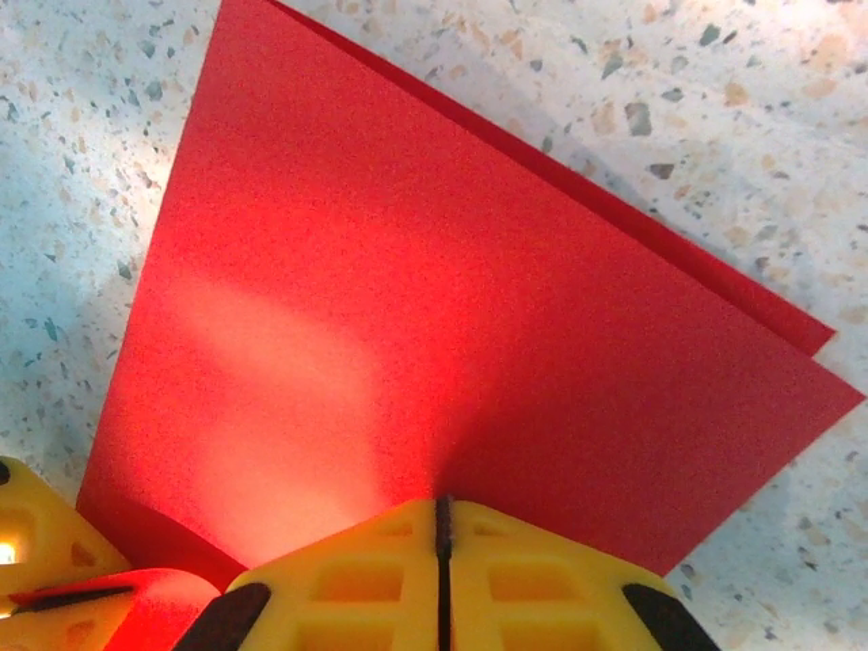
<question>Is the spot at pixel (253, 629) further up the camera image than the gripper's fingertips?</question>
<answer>no</answer>
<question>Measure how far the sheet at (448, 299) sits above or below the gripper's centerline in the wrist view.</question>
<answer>up by 40 millimeters</answer>
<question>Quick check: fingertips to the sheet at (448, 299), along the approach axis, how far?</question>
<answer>around 9 millimeters</answer>
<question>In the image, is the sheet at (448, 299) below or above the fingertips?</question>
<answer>above</answer>
